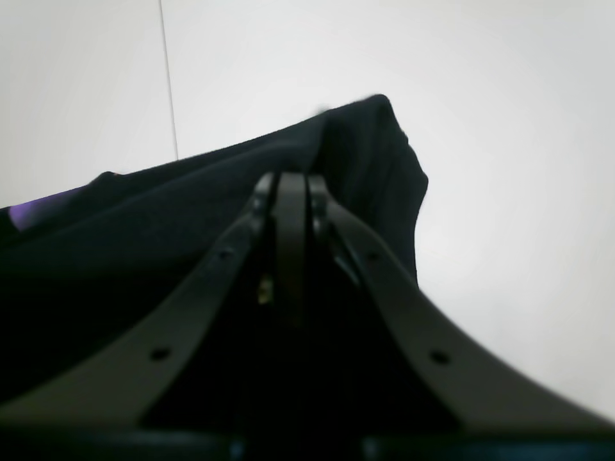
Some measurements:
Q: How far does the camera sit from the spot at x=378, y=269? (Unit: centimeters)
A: 8.0 cm
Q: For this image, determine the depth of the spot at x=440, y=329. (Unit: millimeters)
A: 63 mm
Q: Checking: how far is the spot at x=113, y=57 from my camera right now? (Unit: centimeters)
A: 24.6 cm
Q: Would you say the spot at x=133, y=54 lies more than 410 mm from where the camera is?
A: nope
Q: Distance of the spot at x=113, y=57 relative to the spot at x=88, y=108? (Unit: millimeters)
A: 41 mm
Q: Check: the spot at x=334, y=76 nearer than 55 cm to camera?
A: yep
